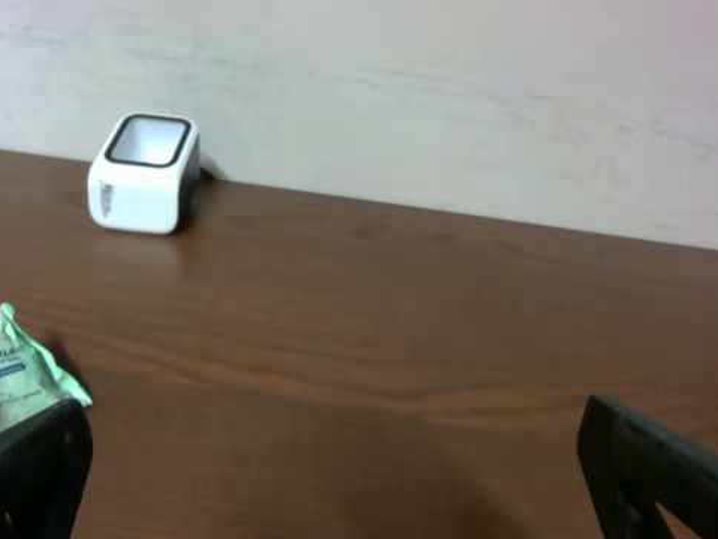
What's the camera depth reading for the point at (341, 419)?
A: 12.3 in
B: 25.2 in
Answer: A
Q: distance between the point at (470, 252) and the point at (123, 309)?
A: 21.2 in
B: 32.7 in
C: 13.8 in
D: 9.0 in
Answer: C
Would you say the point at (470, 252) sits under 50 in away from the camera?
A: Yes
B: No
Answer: A
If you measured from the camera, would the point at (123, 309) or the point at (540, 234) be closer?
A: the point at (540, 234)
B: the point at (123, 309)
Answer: B
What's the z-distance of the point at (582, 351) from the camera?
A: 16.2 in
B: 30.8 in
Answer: A
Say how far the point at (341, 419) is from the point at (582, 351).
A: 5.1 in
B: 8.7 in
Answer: B
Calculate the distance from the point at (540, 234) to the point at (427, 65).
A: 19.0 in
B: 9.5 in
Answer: B
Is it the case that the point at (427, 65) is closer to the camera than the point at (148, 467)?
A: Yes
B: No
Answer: B
